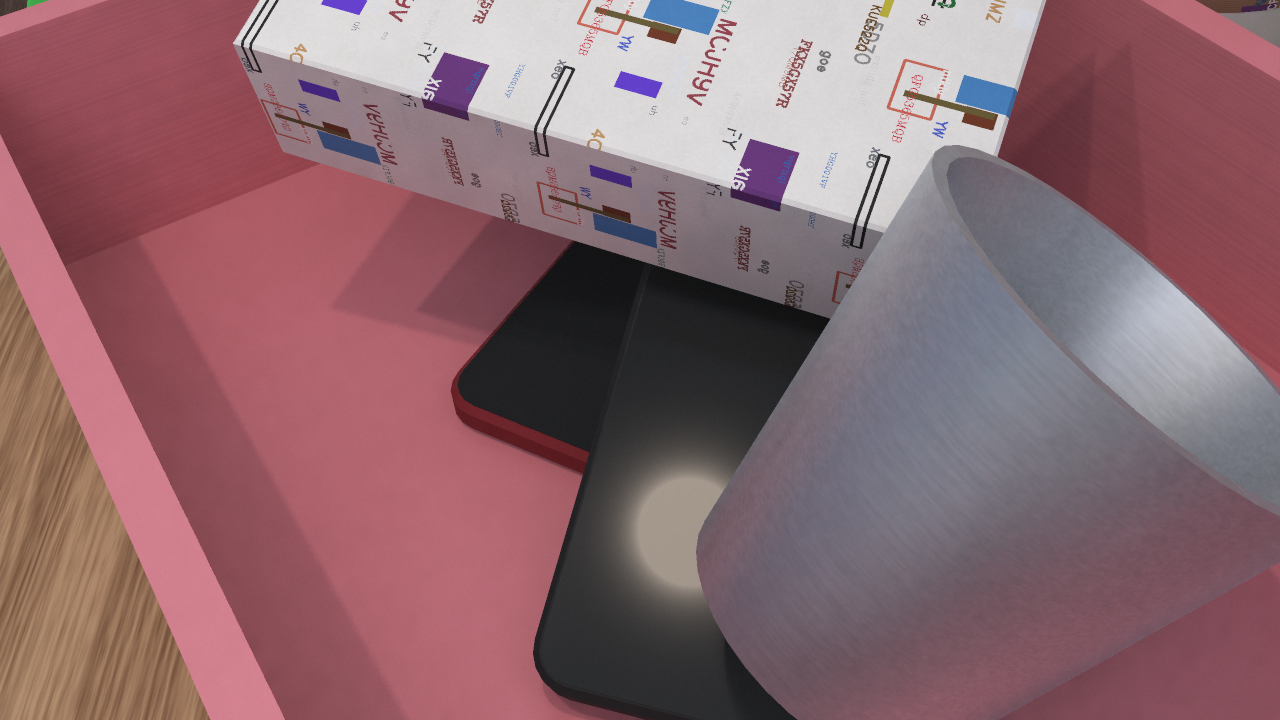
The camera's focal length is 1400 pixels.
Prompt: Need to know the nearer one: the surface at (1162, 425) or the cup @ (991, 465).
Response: the cup @ (991, 465)

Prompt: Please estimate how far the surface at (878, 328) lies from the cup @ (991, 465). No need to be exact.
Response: 3 cm

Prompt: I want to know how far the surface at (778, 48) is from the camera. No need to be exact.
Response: 28 cm

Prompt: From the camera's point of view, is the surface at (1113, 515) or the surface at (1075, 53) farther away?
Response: the surface at (1075, 53)

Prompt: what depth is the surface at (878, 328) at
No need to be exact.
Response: 21 cm

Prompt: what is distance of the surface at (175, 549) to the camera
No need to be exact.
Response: 23 cm

